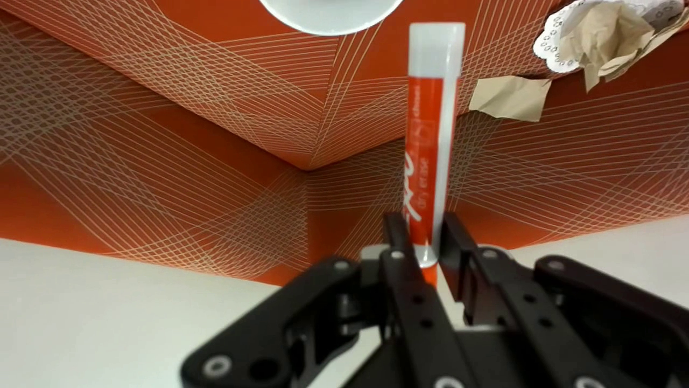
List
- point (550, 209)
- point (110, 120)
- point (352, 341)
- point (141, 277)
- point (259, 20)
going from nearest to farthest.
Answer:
point (352, 341), point (259, 20), point (110, 120), point (550, 209), point (141, 277)

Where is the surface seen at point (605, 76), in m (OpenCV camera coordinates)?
(0.497, -0.230, 0.763)

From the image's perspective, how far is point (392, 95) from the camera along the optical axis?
0.93 m

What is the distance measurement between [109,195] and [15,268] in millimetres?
247

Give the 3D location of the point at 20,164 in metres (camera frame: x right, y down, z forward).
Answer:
(-0.543, -0.052, 0.656)

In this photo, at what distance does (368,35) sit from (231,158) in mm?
471

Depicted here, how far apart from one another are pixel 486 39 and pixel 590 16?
0.17 m

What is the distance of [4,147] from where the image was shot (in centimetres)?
64.4

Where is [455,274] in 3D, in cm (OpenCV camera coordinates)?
(3.8, 2.8, 14.0)

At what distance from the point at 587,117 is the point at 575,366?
95.4 cm

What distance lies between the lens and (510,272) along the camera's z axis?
118mm

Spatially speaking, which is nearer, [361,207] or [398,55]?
[398,55]

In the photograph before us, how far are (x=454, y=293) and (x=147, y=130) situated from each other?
843 mm

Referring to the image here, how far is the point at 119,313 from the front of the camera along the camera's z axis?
0.94m

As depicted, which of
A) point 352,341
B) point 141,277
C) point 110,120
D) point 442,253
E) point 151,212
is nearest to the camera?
point 352,341

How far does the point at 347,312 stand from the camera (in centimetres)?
12.0

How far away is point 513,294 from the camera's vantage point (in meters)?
0.10

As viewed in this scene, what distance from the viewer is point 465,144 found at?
1.01m

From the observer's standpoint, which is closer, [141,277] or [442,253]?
[442,253]

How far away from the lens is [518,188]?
3.070 feet

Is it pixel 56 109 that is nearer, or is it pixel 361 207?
pixel 56 109

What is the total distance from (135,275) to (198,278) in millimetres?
174

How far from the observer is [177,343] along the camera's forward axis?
40.98 inches
